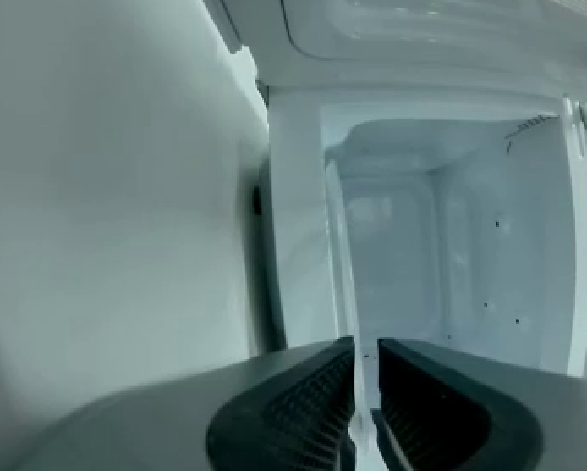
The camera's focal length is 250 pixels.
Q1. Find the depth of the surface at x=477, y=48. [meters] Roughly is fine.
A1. The camera sees the surface at x=477, y=48 at a depth of 0.08 meters.

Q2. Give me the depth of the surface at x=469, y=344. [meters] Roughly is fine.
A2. The distance between the lens and the surface at x=469, y=344 is 0.31 meters.

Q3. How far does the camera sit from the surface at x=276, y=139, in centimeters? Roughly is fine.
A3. From the lens, the surface at x=276, y=139 is about 13 centimeters away.

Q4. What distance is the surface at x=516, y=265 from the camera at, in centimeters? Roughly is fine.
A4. Relative to the camera, the surface at x=516, y=265 sits at a depth of 20 centimeters.

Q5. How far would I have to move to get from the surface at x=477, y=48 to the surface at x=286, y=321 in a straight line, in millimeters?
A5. A straight line from the surface at x=477, y=48 to the surface at x=286, y=321 would be 168 millimeters long.

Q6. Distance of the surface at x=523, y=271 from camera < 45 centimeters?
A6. yes

